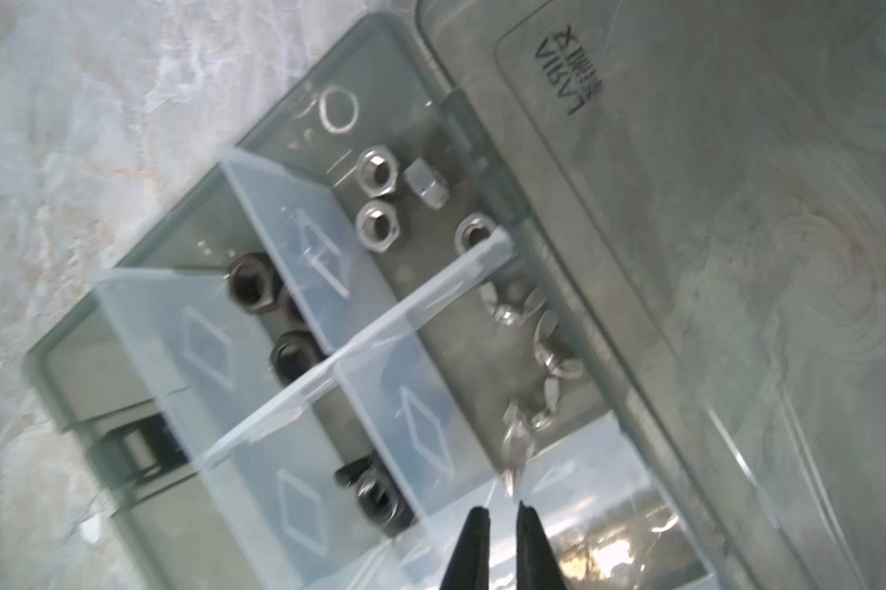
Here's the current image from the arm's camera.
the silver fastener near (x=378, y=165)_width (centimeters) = 1.9
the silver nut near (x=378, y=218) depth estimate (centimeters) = 16.4
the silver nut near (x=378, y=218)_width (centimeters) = 1.9
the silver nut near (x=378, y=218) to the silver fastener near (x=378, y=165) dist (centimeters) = 2.1
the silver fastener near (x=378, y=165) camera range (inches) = 6.3
